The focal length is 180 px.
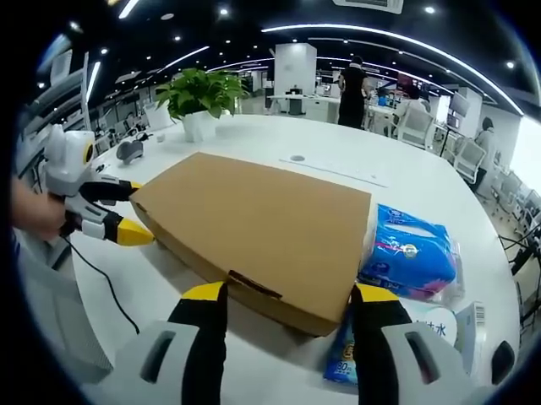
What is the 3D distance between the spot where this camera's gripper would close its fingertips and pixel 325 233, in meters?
0.04

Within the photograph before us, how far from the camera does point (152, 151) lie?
0.61 meters

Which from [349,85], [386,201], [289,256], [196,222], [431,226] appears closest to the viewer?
[289,256]

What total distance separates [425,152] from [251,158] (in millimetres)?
890

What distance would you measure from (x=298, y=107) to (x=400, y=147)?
4226 mm

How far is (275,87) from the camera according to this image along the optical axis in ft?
15.18

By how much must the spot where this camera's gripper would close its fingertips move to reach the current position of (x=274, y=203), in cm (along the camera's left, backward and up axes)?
(2.1, -3.7, 5.7)

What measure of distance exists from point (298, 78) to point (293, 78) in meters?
0.15

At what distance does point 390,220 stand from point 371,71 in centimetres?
681.4

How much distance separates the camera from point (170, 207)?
0.16 meters

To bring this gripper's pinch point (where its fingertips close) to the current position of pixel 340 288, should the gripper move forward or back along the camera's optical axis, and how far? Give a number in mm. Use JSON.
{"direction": "back", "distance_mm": 29}

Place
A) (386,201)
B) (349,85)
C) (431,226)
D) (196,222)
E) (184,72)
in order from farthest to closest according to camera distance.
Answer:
(349,85)
(184,72)
(386,201)
(431,226)
(196,222)

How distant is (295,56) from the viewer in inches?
154.43

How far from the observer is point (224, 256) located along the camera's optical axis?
0.383 feet

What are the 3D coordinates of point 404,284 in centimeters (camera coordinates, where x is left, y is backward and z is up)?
(-15.1, -17.1, -10.0)

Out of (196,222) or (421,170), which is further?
(421,170)

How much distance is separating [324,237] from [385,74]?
274.87 inches

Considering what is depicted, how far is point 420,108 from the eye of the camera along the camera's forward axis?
4.507ft

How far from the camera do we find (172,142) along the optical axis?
27.14 inches

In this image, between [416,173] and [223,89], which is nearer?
[416,173]

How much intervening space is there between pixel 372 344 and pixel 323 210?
0.12 meters

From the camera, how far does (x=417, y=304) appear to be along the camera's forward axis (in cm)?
16.0

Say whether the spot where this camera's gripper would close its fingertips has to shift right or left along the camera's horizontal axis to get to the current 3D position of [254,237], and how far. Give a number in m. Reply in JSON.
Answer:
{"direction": "left", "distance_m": 0.035}

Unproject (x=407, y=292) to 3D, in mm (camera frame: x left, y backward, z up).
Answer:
(-161, -173, -114)

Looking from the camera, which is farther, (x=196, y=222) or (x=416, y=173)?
(x=416, y=173)

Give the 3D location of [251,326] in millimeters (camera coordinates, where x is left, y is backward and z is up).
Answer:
(36, -158, -130)

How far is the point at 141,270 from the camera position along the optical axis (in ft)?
0.63
